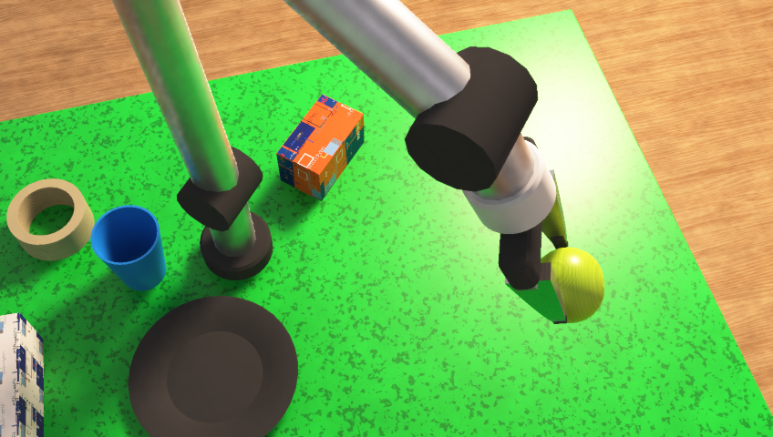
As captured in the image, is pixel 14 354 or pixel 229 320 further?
pixel 229 320

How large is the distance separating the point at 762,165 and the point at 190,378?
5.211ft

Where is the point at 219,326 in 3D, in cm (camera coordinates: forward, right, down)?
(114.6, -22.1, 14.2)

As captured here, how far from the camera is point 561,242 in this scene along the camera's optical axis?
0.861 meters

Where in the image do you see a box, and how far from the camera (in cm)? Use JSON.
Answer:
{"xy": [321, 147], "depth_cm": 120.9}

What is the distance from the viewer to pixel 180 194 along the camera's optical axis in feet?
3.388

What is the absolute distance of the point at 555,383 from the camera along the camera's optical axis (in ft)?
3.680

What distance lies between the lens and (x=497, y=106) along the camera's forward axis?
61.6cm

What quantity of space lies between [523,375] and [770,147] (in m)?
1.346

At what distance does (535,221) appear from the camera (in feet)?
2.321

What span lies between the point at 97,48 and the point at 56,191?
3.872 ft

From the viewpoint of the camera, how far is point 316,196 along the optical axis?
4.080 ft

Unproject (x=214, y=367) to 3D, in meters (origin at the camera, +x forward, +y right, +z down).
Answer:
(1.121, -0.222, 0.192)

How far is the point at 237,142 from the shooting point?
1.298 m

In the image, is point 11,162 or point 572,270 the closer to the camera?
point 572,270

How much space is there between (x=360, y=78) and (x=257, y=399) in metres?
0.533

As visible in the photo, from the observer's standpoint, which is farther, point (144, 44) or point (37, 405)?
point (37, 405)

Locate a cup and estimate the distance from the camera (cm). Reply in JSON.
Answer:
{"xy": [130, 243], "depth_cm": 117.7}

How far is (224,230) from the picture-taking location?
1.059 m
